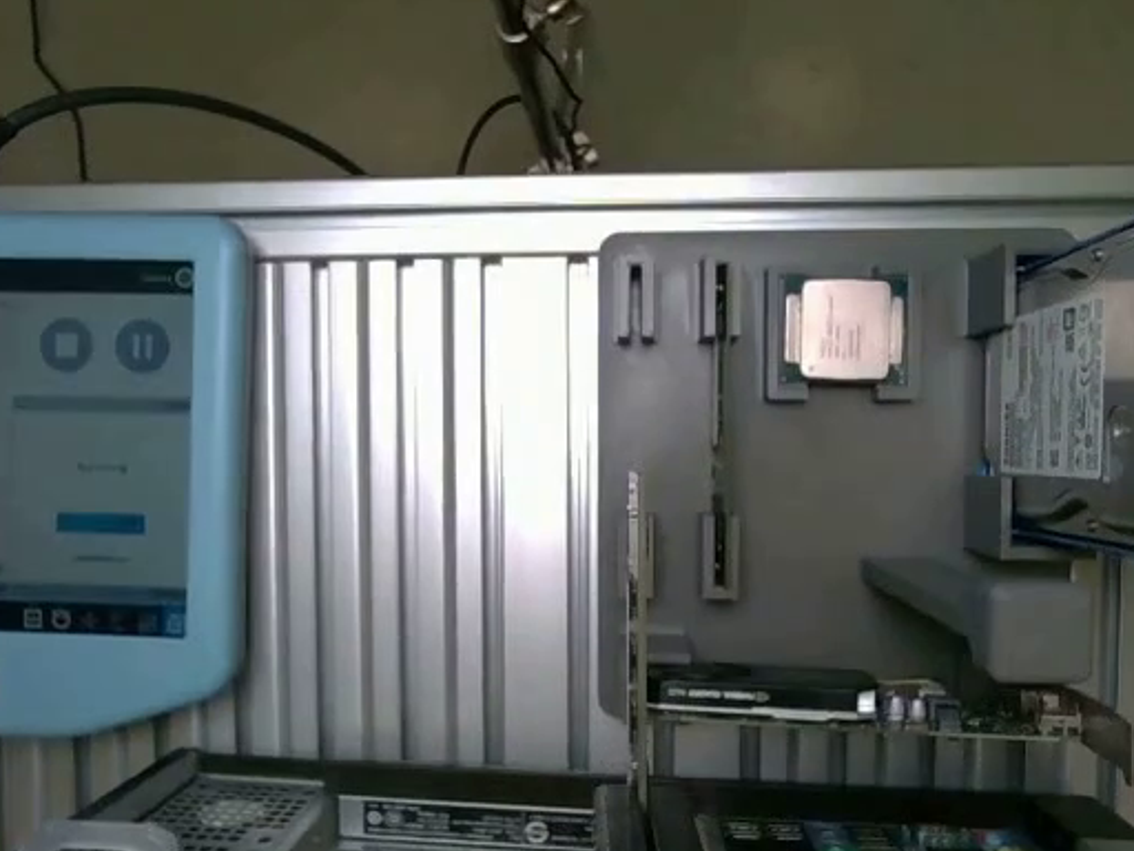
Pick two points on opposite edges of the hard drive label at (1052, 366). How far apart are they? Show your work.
Actual size: about 6.1 cm
Opposite edges: (1052, 306), (1052, 475)
Size in the image = 475 - 306 = 169 px
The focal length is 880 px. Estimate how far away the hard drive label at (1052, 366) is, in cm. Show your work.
Depth = focal length * actual size / size in the image = 880 * 6.1 / 169 = 31.8 cm
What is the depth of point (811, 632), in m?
0.388
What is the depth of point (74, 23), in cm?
128.4
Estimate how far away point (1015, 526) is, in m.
0.352
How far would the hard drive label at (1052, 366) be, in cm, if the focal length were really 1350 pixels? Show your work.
Depth = focal length * actual size / size in the image = 1350 * 6.1 / 169 = 48.7 cm
